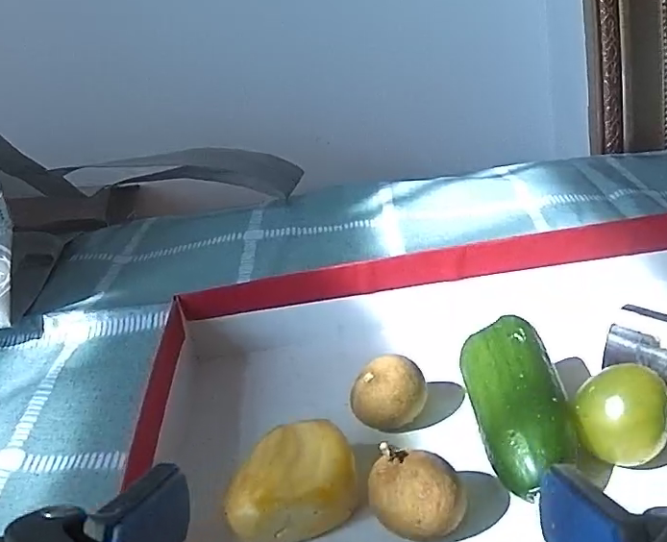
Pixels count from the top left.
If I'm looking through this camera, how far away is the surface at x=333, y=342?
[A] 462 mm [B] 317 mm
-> [B] 317 mm
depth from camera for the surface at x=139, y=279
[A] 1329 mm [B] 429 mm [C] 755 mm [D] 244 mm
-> [B] 429 mm
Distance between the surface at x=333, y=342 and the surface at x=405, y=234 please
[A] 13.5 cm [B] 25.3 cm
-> [A] 13.5 cm
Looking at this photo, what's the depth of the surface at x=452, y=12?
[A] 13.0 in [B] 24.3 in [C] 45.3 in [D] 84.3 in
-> [B] 24.3 in
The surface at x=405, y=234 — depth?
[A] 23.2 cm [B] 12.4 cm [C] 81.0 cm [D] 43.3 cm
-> [D] 43.3 cm
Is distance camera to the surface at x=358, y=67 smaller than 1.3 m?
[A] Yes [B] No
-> [A] Yes
